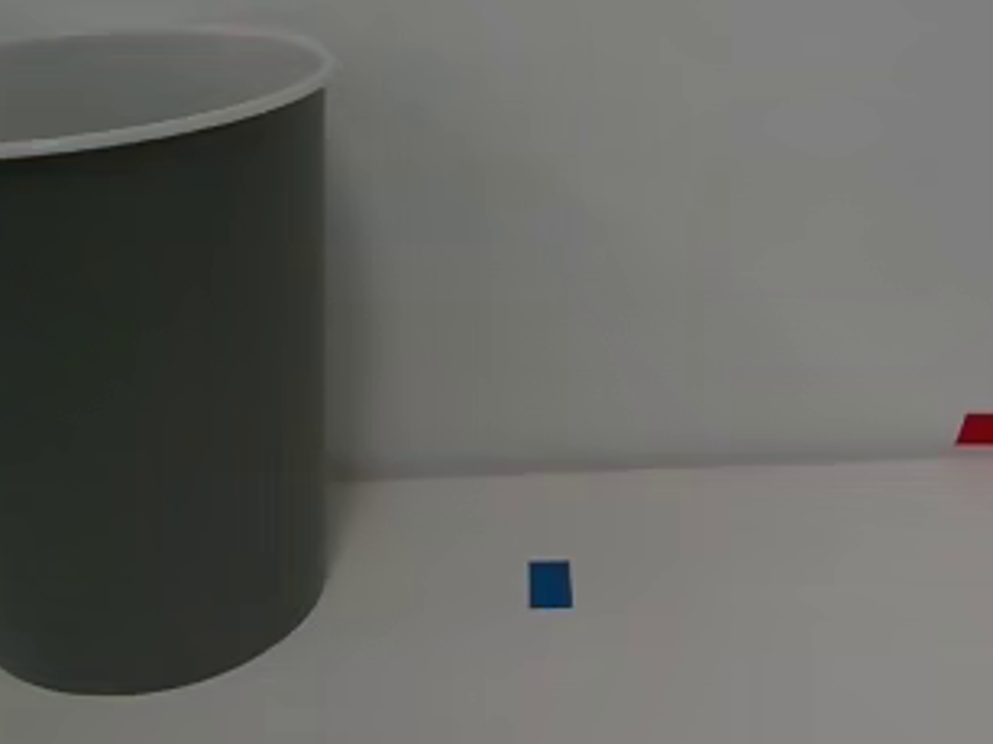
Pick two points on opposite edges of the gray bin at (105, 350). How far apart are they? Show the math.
True size ≈ 27.8 cm
Edge pixels: (38, 39), (61, 689)
Size in pixels = √((61 - 38)² + (689 - 39)²) = 650 px
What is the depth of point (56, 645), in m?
0.509
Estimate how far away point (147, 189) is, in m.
0.402
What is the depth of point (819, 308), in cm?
59.5
